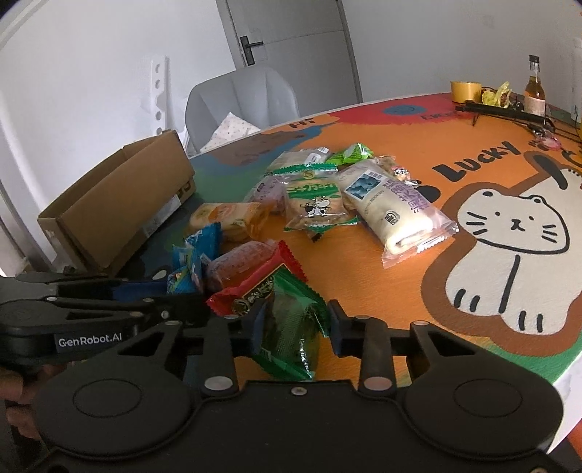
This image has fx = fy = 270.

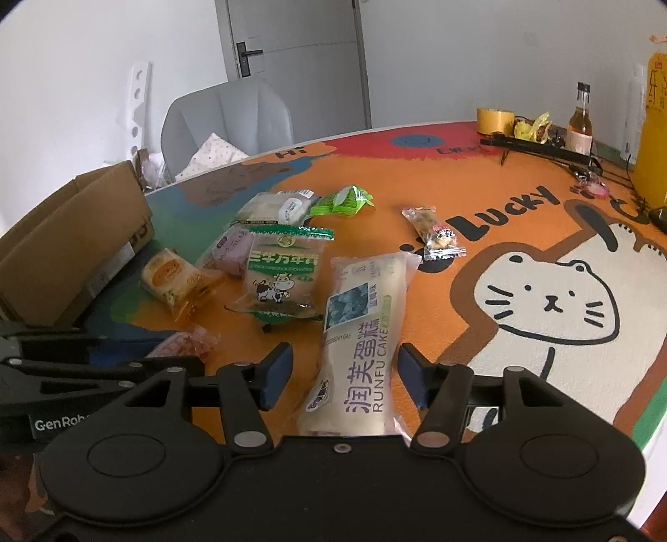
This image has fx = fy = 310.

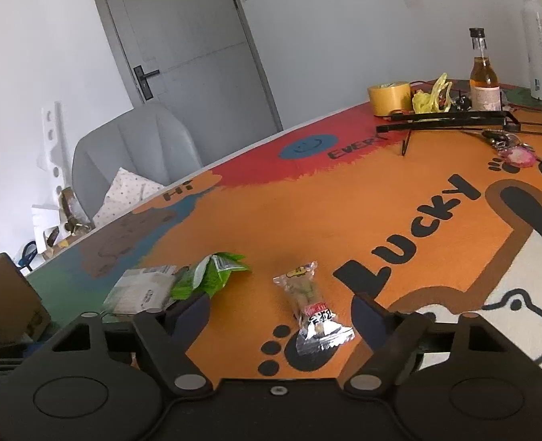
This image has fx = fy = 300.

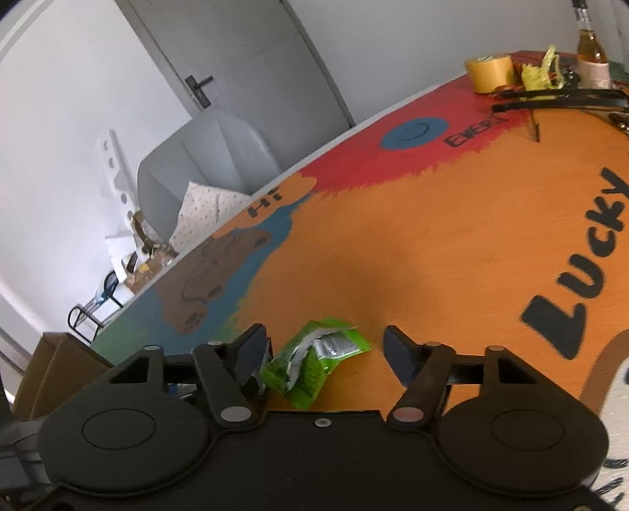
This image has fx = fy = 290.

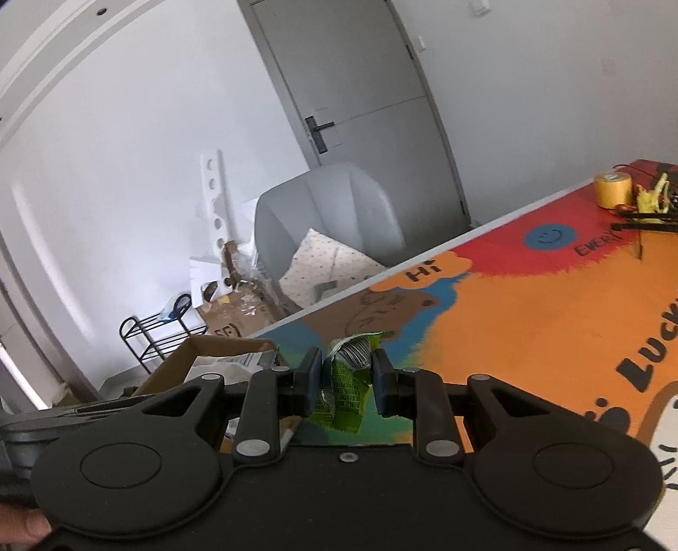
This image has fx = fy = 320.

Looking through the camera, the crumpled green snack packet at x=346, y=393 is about 0.122 metres away.
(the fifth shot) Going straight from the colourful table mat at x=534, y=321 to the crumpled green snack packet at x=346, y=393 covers 0.291 metres.
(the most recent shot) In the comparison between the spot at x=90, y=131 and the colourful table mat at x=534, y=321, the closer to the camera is the colourful table mat at x=534, y=321.
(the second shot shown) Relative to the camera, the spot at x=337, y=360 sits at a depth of 0.126 metres.
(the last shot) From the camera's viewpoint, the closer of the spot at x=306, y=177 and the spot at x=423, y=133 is the spot at x=306, y=177.
